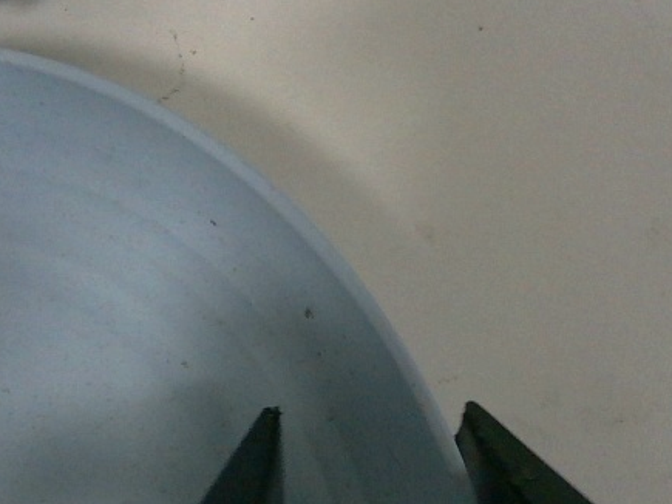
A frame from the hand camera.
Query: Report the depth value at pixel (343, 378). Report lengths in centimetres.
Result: approximately 9.9 centimetres
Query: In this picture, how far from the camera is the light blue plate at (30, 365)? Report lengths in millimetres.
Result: approximately 113 millimetres
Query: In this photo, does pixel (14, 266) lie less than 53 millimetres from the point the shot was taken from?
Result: no
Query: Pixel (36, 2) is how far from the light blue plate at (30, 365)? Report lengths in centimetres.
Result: approximately 8.4 centimetres
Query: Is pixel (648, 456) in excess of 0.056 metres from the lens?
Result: yes
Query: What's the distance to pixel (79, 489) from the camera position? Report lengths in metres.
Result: approximately 0.106 metres
